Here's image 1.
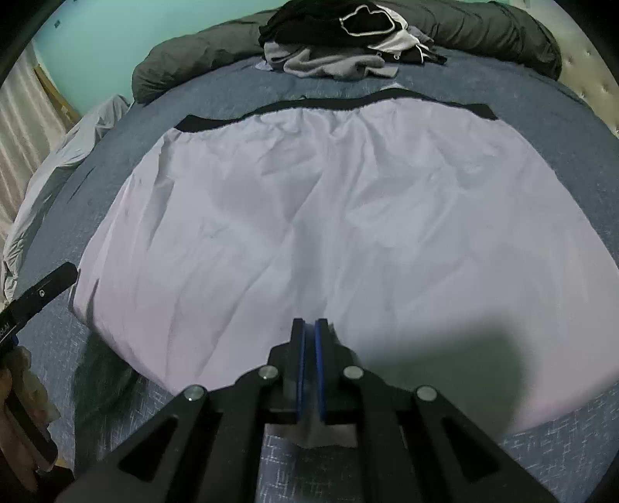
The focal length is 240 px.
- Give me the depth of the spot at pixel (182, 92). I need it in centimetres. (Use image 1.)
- 57.9cm or so.
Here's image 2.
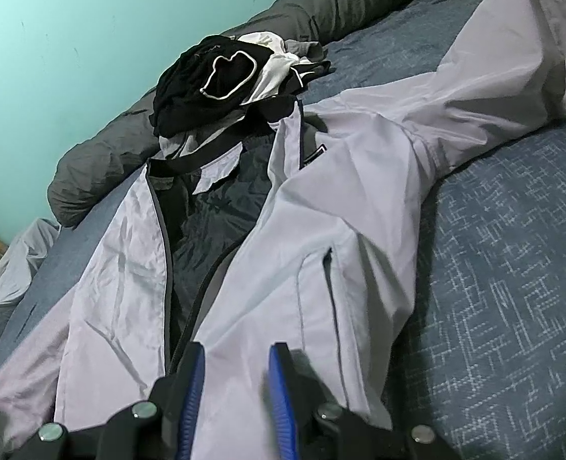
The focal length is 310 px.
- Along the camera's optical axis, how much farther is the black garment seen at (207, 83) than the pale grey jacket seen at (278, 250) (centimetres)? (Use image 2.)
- It's 39.8cm deeper.
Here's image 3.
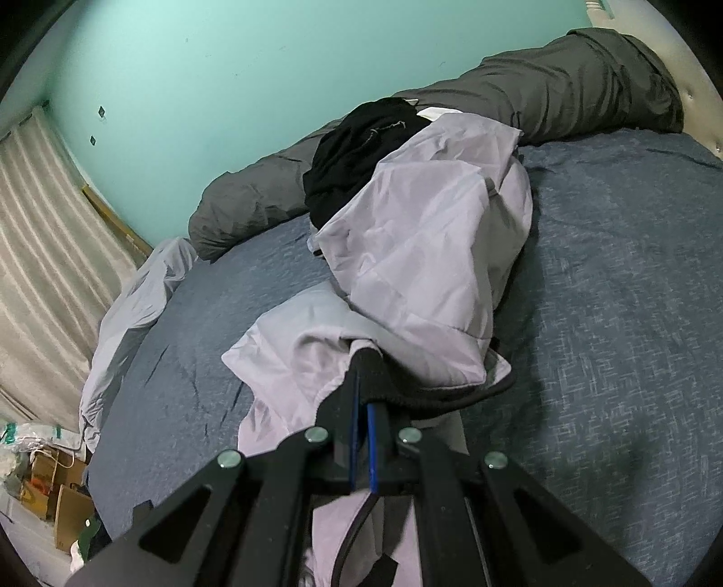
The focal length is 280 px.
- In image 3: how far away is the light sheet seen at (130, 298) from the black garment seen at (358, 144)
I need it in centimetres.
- It comes to 142.5cm.
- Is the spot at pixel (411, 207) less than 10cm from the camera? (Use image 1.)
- nope
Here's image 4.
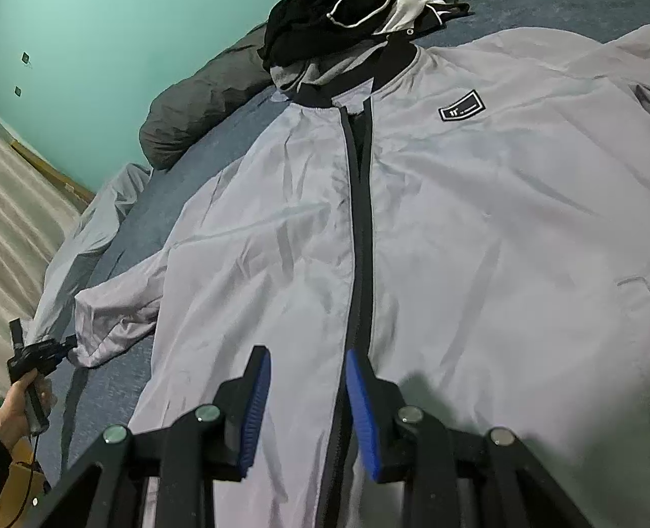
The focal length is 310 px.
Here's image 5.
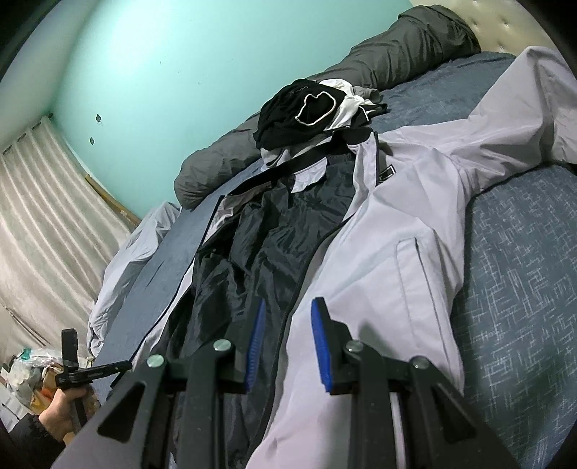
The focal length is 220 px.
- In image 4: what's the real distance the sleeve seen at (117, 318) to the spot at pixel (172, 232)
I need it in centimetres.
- Straight line: 15.4cm.
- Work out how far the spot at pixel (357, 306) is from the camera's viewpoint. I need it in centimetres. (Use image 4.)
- That's 18.7cm.
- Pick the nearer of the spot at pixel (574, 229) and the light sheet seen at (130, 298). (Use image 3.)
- The nearer one is the spot at pixel (574, 229).
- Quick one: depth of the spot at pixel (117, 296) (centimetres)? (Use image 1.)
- Somewhere near 16.1cm.
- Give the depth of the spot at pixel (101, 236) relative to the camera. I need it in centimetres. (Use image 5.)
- Depth: 141.4cm.
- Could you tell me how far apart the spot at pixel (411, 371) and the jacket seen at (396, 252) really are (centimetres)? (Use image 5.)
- Somewhere around 10.4cm.
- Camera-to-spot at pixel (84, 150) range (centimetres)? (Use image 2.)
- I'd estimate 99.7cm.
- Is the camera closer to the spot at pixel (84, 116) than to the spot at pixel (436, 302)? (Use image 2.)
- nope
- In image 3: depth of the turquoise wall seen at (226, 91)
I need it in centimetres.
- That's 73.0cm.
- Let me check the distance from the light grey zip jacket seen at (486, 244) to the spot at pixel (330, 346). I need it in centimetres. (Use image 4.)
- ~10.6cm
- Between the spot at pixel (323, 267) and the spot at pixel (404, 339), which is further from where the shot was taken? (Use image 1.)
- The spot at pixel (323, 267), by depth.
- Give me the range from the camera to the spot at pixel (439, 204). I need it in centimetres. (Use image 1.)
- Looks like 13.7cm.
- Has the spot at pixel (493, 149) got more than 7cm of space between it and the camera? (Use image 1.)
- yep
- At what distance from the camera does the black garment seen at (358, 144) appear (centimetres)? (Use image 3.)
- It's roughly 43.6cm from the lens.
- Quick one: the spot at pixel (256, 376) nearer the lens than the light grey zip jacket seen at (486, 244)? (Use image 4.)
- yep
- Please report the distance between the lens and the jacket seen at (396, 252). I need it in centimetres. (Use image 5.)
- 15.1cm or so.
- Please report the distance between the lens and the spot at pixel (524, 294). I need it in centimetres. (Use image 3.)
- It's about 29.9cm away.
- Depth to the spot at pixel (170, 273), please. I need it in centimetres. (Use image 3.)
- It's about 110.5cm away.
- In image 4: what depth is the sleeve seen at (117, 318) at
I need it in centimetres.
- The depth is 37.2cm.
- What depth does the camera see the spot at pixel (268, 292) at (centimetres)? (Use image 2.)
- The depth is 16.7cm.
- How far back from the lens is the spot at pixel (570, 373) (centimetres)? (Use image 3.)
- I'd estimate 21.5cm.
